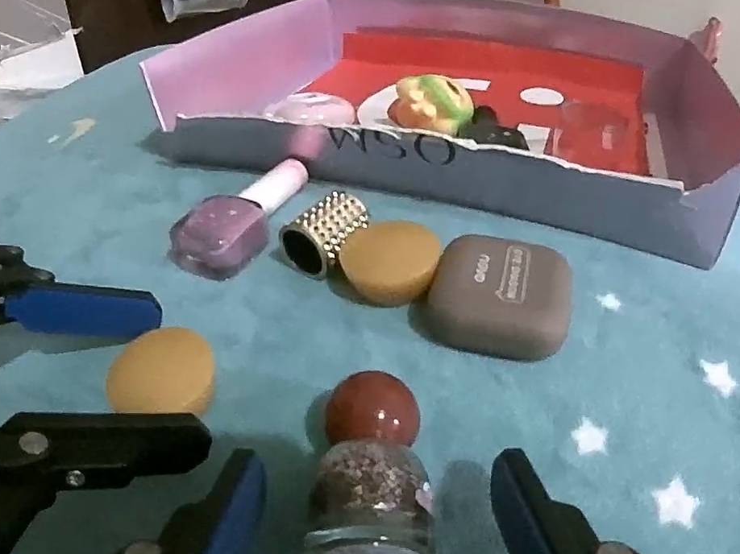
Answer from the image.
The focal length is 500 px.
the grey case how wide Answer: Around 48 mm
Which is more close to camera, the smooth orange ball or the grey case? Answer: The smooth orange ball
nearer the camera? the studded silver cylinder or the glitter jar at (372, 496) Answer: The glitter jar
